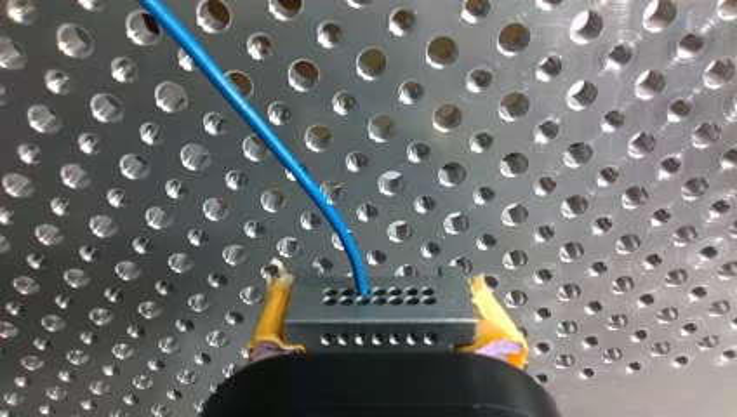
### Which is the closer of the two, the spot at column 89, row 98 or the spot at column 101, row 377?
The spot at column 89, row 98

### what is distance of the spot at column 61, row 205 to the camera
Around 17.8 centimetres

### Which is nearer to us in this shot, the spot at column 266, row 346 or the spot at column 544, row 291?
The spot at column 266, row 346

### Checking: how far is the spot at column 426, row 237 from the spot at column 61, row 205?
Around 12.6 centimetres

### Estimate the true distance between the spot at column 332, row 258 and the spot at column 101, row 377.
Around 12.0 centimetres

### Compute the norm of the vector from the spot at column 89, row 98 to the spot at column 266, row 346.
Around 9.7 centimetres

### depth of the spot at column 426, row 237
Around 18.7 centimetres

